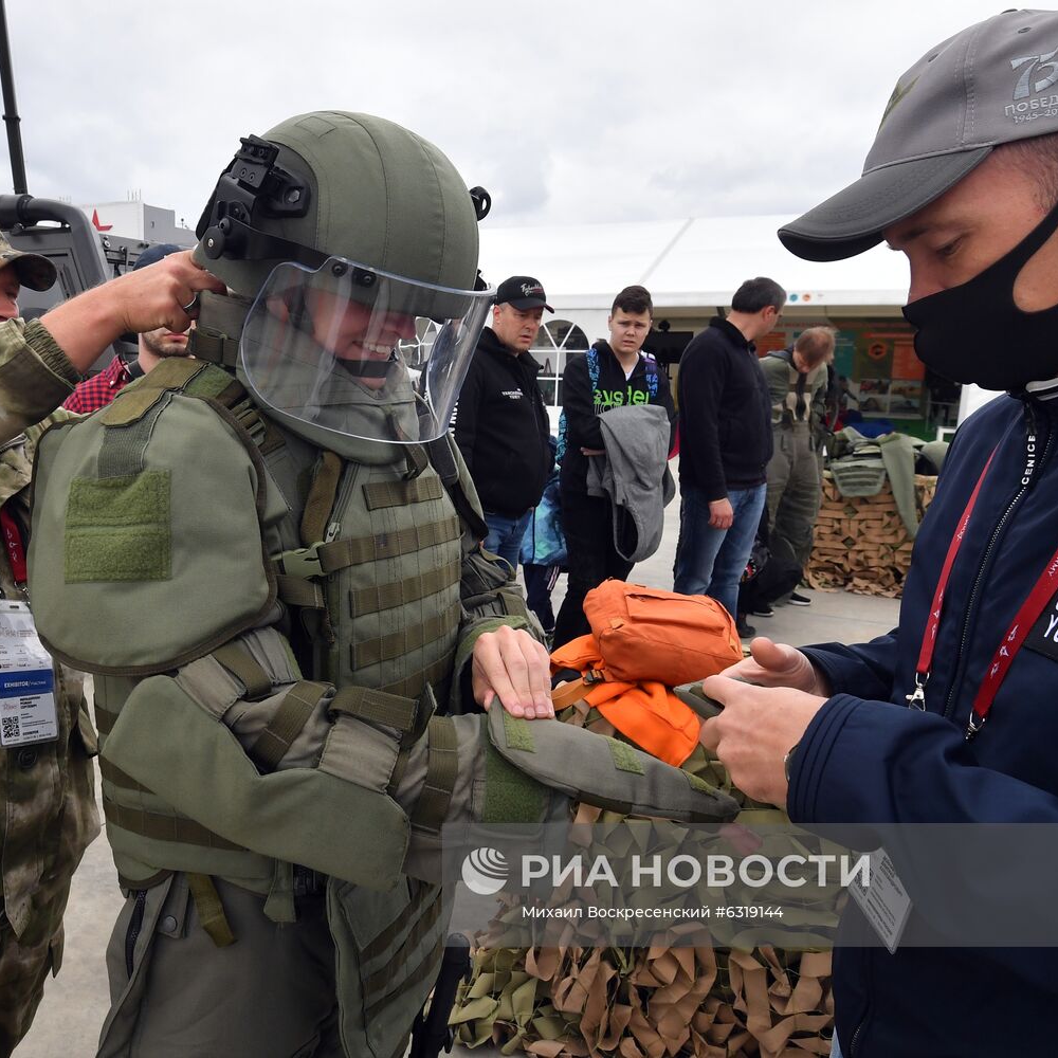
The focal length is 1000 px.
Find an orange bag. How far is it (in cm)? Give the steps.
Location: (646, 662)
Edges: (614, 726), (682, 595)
Size in pixels = √((682 − 614)² + (726 − 595)²) = 148 px
Actual size ≈ 21.1 cm
Distance from the camera = focal length × actual size ÷ size in pixels = 1000 × 21.1 ÷ 148 = 142.6 cm
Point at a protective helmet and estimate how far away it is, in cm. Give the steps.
Location: (350, 274)
Edges: (306, 114), (399, 443)
Size in pixels = √((399 − 306)² + (443 − 114)²) = 342 px
Actual size ≈ 34.3 cm
Distance from the camera = focal length × actual size ÷ size in pixels = 1000 × 34.3 ÷ 342 = 100.3 cm
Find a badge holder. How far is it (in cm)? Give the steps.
Location: (16, 655)
Edges: (1, 509), (31, 742)
Size in pixels = √((31 − 1)² + (742 − 509)²) = 235 px
Actual size ≈ 28.7 cm
Distance from the camera = focal length × actual size ÷ size in pixels = 1000 × 28.7 ÷ 235 = 122.1 cm
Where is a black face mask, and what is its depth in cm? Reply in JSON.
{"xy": [1002, 327], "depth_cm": 82.4}
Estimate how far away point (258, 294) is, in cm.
98.4
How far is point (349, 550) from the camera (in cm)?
99.5
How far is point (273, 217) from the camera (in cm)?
97.0
